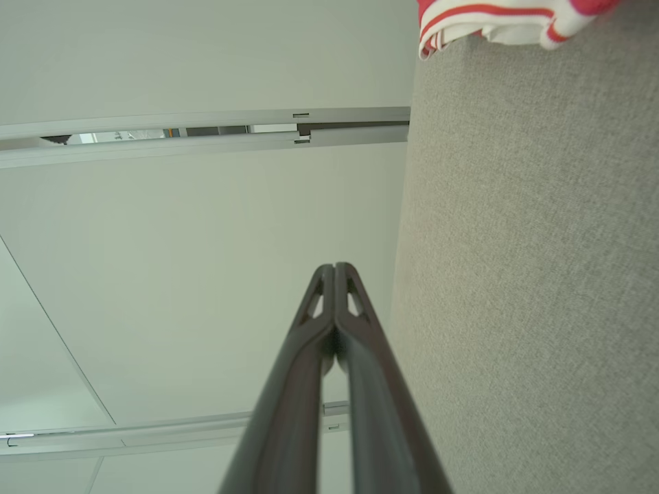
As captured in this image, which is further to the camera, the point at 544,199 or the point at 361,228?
the point at 361,228

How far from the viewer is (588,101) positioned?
156 mm

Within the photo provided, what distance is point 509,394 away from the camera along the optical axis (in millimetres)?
231

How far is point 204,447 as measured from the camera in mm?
1103

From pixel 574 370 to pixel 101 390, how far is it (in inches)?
48.57

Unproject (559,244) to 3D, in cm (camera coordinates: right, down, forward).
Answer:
(12.2, -0.1, 18.0)

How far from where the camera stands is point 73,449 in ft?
3.54

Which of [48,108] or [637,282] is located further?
[48,108]

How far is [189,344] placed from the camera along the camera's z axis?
0.96 metres

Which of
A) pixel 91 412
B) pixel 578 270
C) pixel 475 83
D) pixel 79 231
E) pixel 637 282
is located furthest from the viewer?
pixel 91 412

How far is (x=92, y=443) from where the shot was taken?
3.547ft

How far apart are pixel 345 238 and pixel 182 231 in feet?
1.31

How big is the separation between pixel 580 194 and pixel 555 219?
0.067ft

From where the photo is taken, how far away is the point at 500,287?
0.765 feet

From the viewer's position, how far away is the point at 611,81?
0.14 m

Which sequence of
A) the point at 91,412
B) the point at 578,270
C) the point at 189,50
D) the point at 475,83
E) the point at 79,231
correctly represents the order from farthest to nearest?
the point at 91,412 > the point at 79,231 > the point at 189,50 > the point at 475,83 > the point at 578,270

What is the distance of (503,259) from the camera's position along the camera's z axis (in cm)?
22.8

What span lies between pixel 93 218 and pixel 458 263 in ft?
2.61

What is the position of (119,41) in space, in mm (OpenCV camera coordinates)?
(-396, -388, 616)

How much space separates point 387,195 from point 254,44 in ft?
1.46

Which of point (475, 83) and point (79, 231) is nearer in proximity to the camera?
point (475, 83)

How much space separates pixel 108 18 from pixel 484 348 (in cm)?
80.4

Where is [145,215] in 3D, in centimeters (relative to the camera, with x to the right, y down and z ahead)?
(-42.0, -7.3, 76.0)
